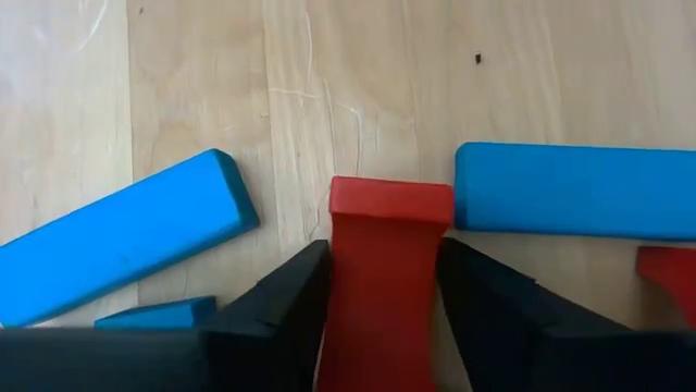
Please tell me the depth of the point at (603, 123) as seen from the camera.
102 millimeters from the camera.
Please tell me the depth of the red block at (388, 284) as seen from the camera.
93 millimeters from the camera.
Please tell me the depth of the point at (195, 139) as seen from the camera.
108 millimeters from the camera.
